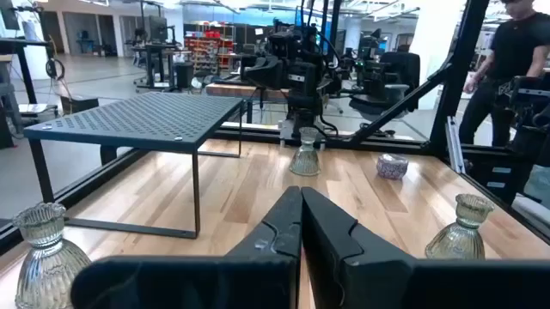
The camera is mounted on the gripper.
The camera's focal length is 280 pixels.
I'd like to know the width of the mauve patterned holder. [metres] Roughly 0.061m.
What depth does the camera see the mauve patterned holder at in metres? Roughly 0.585m.
